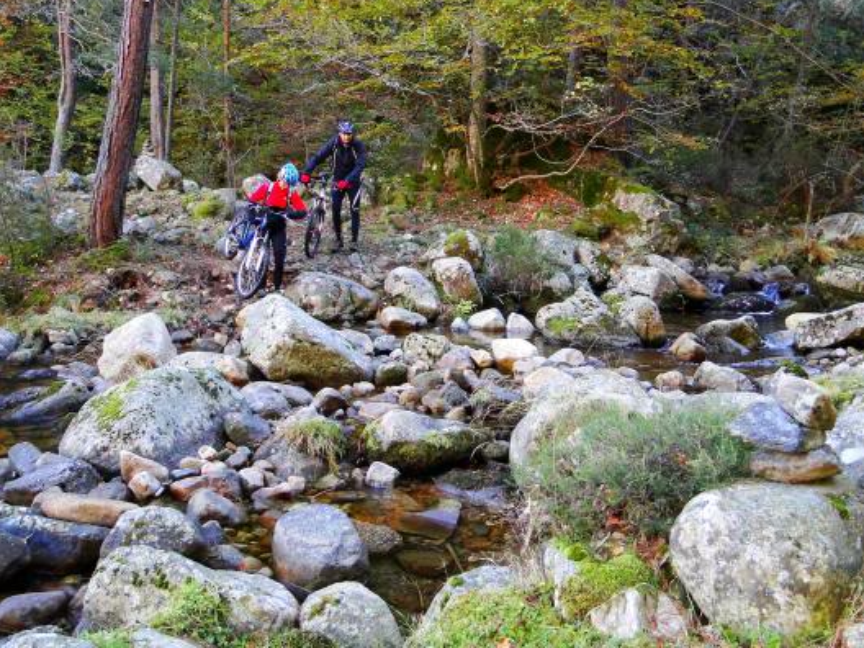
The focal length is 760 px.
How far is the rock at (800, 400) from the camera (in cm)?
374.3
